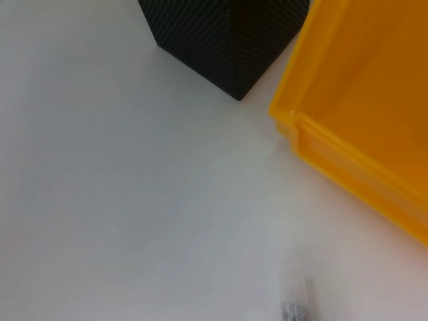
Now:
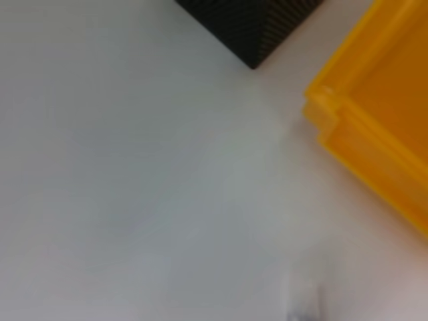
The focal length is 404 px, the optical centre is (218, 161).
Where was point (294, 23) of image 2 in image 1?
[268, 60]
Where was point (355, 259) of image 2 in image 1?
[339, 254]
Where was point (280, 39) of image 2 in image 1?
[258, 74]
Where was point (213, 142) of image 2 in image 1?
[209, 163]
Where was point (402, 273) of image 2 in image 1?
[383, 264]
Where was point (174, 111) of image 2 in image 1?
[175, 141]
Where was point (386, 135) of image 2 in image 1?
[336, 139]
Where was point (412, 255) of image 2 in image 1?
[390, 248]
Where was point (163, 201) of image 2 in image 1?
[170, 217]
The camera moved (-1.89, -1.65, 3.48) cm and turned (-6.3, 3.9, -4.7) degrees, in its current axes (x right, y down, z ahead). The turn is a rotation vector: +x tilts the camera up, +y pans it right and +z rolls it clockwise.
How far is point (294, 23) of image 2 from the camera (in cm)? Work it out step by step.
In image 1: (268, 60)
Lens distortion: small
Corrected for the turn = (268, 60) rotated by (6.3, -3.9, 4.7) degrees = (252, 16)
Shift in x = 252 - 294 = -42 px
Pixels from centre = 252 - 218 = 34 px
Depth = (focal length * move right - pixels from centre * move ahead) / shift = (404 * (-1.89) - 34 * 3.48) / (-42) = (-763.56 - 118.32) / (-42) = -881.88 / (-42) = 21.0 cm
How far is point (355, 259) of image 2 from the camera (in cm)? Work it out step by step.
In image 1: (339, 254)
Lens distortion: small
Corrected for the turn = (339, 254) rotated by (6.3, -3.9, 4.7) degrees = (302, 215)
Shift in x = 302 - 355 = -53 px
Pixels from centre = 302 - 218 = 84 px
Depth = (focal length * move right - pixels from centre * move ahead) / shift = (404 * (-1.89) - 84 * 3.48) / (-53) = (-763.56 - 292.32) / (-53) = -1055.88 / (-53) = 19.9 cm
